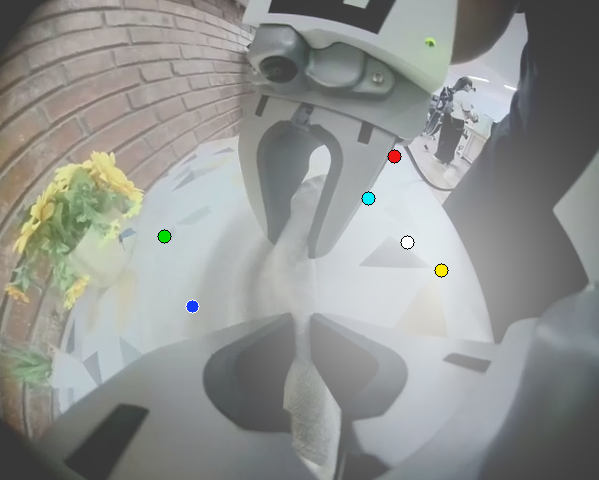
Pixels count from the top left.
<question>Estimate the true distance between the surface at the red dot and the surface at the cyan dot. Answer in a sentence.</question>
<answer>A straight line from the surface at the red dot to the surface at the cyan dot would be 19.6 centimetres long.</answer>
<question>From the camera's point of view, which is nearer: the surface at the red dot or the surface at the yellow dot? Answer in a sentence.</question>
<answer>Weighing the surface at the red dot against the surface at the yellow dot for camera distance, the nearer is the surface at the yellow dot.</answer>
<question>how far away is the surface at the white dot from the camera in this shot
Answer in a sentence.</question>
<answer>The depth at the surface at the white dot is 15.7 centimetres.</answer>
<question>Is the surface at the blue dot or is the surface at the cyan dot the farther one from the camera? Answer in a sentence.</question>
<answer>Of the pair the surface at the blue dot and the surface at the cyan dot, the one farther out is the surface at the cyan dot.</answer>
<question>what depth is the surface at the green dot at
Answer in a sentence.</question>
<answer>Along the camera's viewing axis, the surface at the green dot is 18.3 centimetres out.</answer>
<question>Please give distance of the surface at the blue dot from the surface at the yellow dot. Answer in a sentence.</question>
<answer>The real-world distance between the surface at the blue dot and the surface at the yellow dot is approximately 26.2 centimetres.</answer>
